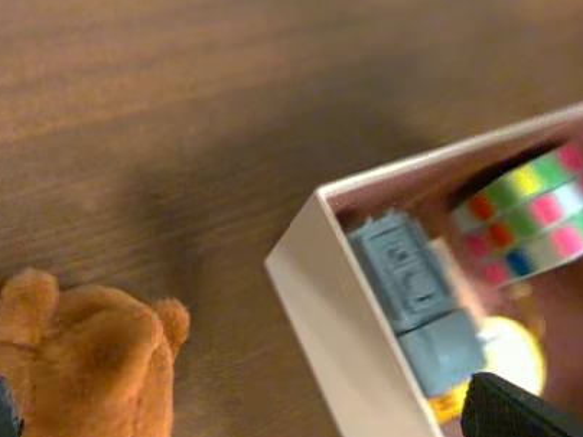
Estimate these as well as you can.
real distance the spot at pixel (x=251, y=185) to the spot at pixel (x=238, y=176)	1 centimetre
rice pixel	Not found
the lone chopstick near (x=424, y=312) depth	Lone chopstick not found
